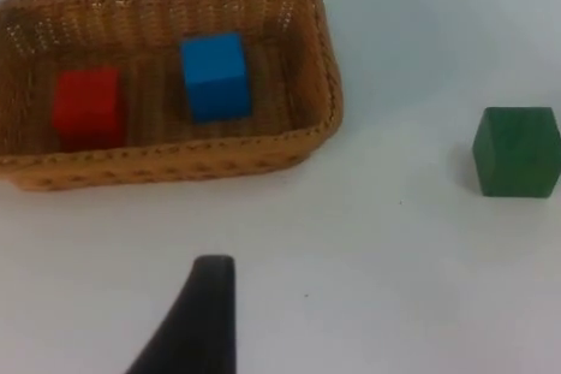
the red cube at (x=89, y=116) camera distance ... 22 inches
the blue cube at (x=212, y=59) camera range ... 23 inches
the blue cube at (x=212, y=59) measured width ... 2 inches
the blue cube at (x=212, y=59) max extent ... 3 inches
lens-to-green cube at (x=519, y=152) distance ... 21 inches
